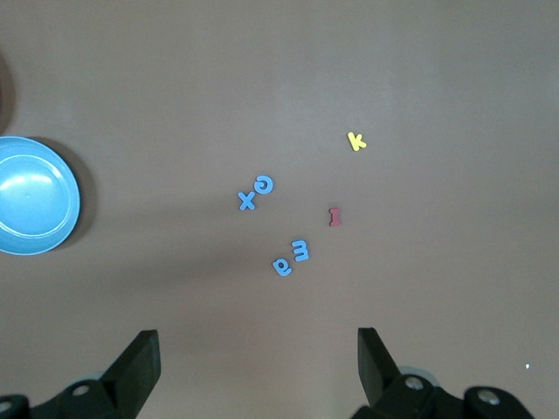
Is the blue letter seen at (300, 246) on the gripper's right or left side? Tell me briefly.
=> Right!
Along the approach direction, how far is the blue letter seen at (300, 246) past the fingertips? I need it in millimetres. Tell me briefly.
=> The blue letter seen at (300, 246) is 439 mm ahead.
